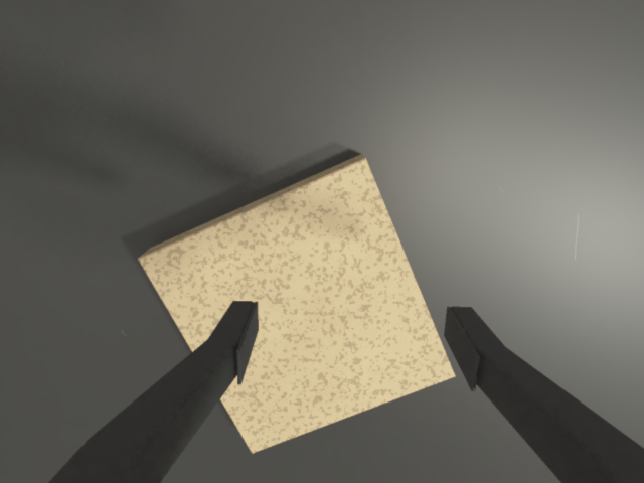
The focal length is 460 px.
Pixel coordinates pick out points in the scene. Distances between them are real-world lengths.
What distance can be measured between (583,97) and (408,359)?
0.584ft

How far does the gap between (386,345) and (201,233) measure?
0.125 m

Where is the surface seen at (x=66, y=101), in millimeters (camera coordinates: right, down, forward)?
(-140, -77, 253)

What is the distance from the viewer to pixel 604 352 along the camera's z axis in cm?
29.9

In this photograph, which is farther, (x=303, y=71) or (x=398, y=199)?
(x=398, y=199)

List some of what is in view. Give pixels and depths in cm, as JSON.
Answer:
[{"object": "box", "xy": [311, 303], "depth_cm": 26.3}]

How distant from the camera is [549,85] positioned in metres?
0.252

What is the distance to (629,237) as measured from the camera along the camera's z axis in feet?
0.910

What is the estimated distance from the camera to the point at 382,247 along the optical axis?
0.254 meters

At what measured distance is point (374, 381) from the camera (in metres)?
0.278

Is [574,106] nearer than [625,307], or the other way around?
[574,106]

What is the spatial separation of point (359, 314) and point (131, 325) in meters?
0.145

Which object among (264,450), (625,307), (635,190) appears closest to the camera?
(635,190)

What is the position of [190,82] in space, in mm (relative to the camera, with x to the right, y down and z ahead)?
(-72, -87, 250)

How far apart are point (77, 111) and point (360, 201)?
0.164 metres

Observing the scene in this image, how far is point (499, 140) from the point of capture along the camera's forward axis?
0.260 m

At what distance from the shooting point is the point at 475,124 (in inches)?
10.14

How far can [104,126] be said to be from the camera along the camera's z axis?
0.256 meters
